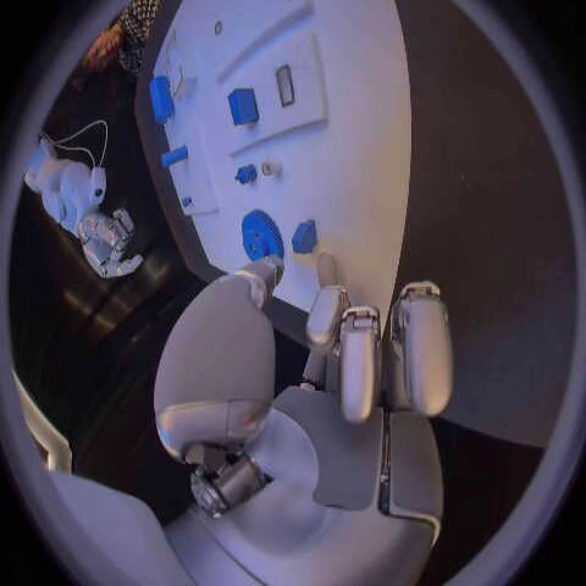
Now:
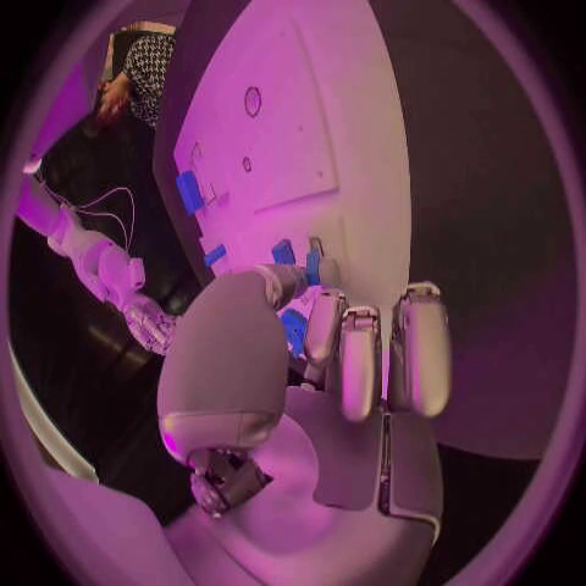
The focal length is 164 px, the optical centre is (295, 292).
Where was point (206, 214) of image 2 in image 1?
[175, 122]
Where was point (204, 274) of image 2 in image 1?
[174, 212]
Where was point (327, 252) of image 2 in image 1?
[298, 90]
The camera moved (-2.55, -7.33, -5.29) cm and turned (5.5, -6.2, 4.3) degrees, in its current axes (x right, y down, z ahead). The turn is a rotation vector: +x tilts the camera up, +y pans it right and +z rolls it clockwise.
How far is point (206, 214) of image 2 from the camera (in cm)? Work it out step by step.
Same point in image 1: (175, 122)
Lens distortion: too large to triangulate
Depth by eye ≈ 26.4 cm
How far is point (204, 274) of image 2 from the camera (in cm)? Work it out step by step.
Same point in image 1: (174, 212)
Lens distortion: too large to triangulate
Depth by eye ≈ 48.0 cm
